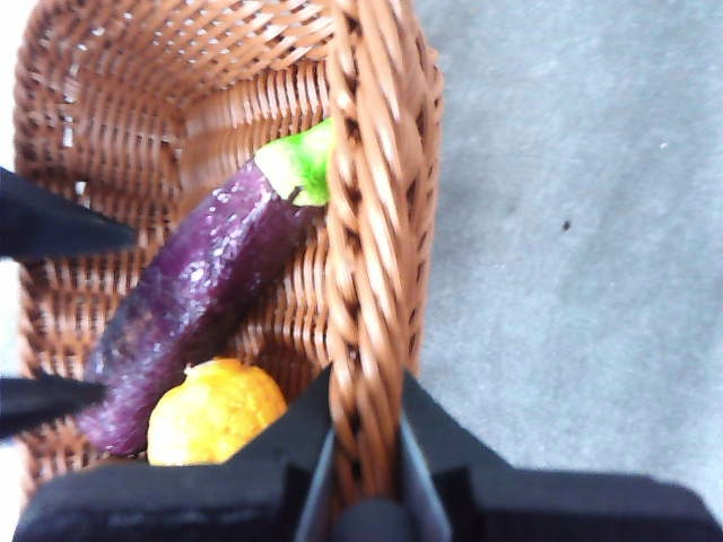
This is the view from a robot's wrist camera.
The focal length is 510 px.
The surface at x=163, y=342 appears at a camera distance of 18.3cm.
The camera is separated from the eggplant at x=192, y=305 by 18.0cm.
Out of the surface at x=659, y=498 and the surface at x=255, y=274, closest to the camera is the surface at x=659, y=498.
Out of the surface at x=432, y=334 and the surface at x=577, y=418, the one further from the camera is the surface at x=432, y=334.
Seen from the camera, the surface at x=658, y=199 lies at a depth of 19.1cm.
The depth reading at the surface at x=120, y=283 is 22.8cm.
